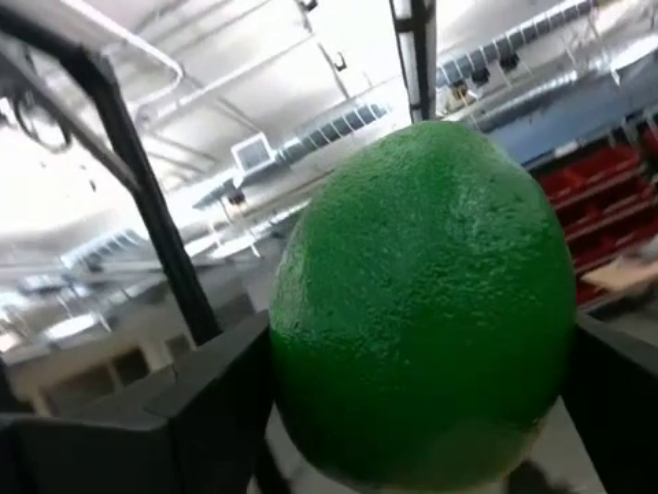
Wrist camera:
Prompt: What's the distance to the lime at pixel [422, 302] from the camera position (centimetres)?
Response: 7.6 cm

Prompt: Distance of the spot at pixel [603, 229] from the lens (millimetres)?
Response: 3887 mm

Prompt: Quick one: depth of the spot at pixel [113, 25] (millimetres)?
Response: 2471 mm

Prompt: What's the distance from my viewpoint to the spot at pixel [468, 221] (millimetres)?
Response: 77 mm

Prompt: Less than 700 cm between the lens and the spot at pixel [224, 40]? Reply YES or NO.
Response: YES

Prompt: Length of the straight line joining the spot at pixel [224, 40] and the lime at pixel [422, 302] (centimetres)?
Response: 327.0 cm

